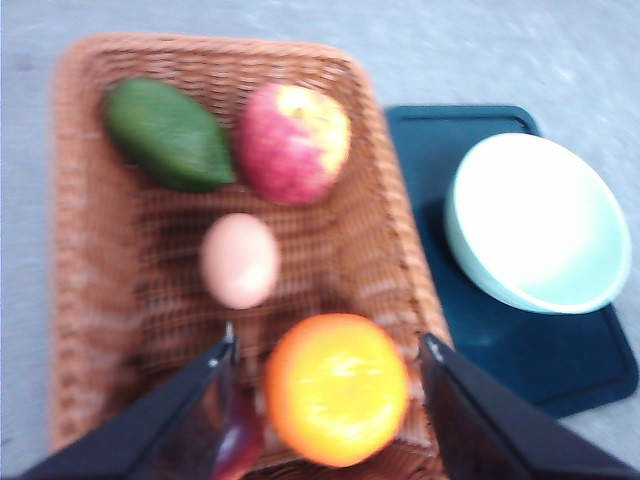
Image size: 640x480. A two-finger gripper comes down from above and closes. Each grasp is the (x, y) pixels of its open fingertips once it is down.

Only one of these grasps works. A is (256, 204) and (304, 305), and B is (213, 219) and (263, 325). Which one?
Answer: B

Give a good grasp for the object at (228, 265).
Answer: [[182, 268], [286, 271]]

